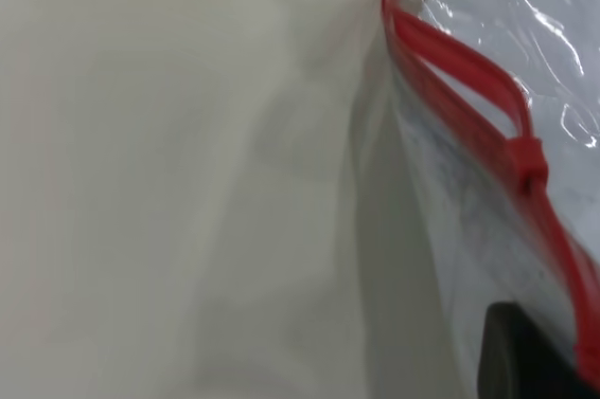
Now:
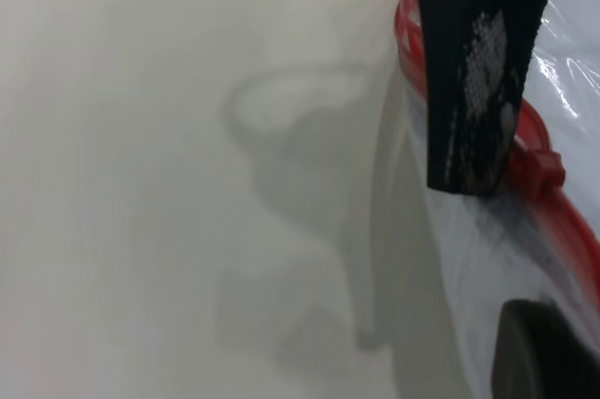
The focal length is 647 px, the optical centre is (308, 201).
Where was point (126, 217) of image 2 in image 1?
[151, 101]
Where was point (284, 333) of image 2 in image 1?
[307, 235]
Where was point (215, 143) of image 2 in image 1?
[253, 41]
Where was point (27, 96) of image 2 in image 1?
out of view
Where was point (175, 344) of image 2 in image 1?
[190, 232]
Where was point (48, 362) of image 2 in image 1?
[53, 232]
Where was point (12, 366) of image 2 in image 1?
[13, 231]
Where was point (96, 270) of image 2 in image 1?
[114, 149]
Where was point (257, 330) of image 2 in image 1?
[278, 229]
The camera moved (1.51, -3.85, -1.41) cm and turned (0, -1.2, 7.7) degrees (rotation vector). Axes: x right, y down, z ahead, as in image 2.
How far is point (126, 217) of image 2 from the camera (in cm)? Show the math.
In image 1: (151, 101)
Lens distortion: small
Without the rotation = (151, 101) rotated by (0, 1.2, -7.7) degrees = (153, 122)
Shift in y = 122 − 217 = -95 px
Pixels from centre = 122 − 201 = -79 px
Depth = (focal length × move down − pixels from centre × move ahead) ÷ shift = (647 × (-3.85) − (-79) × (-1.41)) ÷ (-95) = (-2490.95 − 111.39) ÷ (-95) = -2602.34 ÷ (-95) = 27.4 cm
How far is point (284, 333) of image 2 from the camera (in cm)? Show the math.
In image 1: (307, 235)
Lens distortion: small
Without the rotation = (307, 235) rotated by (0, 1.2, -7.7) degrees = (325, 234)
Shift in y = 234 − 333 = -99 px
Pixels from centre = 234 − 201 = 33 px
Depth = (focal length × move down − pixels from centre × move ahead) ÷ shift = (647 × (-3.85) − 33 × (-1.41)) ÷ (-99) = (-2490.95 − (-46.53)) ÷ (-99) = -2444.42 ÷ (-99) = 24.7 cm
